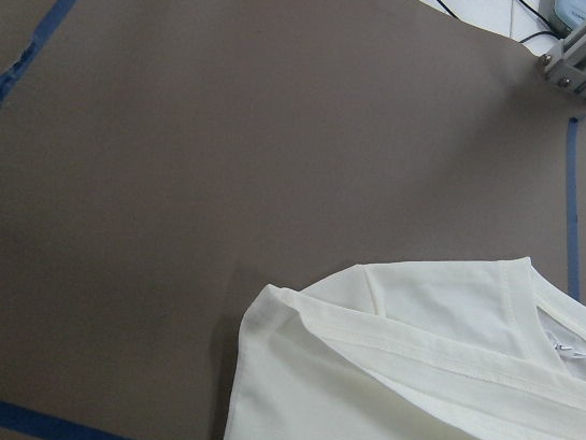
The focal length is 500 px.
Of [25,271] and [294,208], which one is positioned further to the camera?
[294,208]

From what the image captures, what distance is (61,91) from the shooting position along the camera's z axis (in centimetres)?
30.3

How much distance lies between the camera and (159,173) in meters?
0.299

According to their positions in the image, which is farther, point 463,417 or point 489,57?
point 489,57

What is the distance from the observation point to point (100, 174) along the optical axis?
288 millimetres

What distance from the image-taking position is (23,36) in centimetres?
31.1

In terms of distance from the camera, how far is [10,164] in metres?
0.276

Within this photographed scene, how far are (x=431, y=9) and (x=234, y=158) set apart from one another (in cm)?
25.3

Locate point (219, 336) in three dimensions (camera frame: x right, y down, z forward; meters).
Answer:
(-0.039, 0.062, 0.269)

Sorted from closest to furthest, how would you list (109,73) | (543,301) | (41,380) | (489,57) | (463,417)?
1. (41,380)
2. (463,417)
3. (109,73)
4. (543,301)
5. (489,57)

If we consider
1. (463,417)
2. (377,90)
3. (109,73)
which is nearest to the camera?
(463,417)

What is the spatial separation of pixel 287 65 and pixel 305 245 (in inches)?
5.57

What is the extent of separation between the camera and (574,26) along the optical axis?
0.648 meters

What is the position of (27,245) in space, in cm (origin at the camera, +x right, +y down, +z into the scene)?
(-13.6, 1.3, 26.0)

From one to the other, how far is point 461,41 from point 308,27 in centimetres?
14.5

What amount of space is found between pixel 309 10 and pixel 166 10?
0.111 meters

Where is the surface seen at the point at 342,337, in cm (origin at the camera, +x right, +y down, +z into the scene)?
(2.8, 6.7, 28.6)

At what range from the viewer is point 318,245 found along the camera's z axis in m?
0.309

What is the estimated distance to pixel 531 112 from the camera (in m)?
0.424

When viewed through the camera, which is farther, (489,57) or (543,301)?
(489,57)

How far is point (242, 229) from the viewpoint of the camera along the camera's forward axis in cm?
29.9

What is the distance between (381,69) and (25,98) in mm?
249

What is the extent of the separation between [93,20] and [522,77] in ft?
1.151
